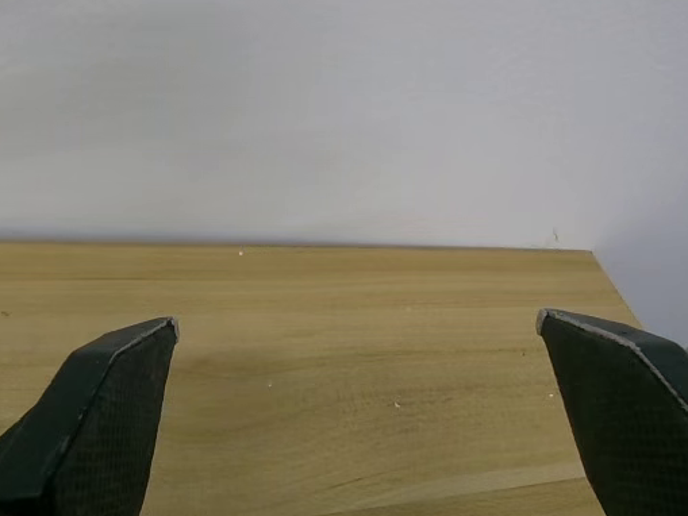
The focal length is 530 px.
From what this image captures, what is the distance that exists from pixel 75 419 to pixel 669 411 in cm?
7.4

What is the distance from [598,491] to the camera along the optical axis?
8.2 centimetres

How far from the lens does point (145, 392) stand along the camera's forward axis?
0.082 m

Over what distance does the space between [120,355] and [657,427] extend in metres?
0.073

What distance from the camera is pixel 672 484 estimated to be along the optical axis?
6.6 centimetres

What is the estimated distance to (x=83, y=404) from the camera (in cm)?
6.3

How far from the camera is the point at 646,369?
0.236 feet

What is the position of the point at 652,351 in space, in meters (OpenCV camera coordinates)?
(0.043, 0.013, 0.074)

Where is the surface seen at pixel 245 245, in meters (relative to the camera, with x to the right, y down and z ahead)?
(-0.056, -0.006, 0.294)

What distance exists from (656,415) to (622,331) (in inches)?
0.57

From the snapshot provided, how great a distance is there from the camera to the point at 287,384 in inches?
8.39

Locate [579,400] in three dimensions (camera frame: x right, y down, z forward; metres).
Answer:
(0.039, 0.024, 0.088)

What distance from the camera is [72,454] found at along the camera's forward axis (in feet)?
0.191

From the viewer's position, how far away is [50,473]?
0.055 m

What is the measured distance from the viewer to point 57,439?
0.190 feet
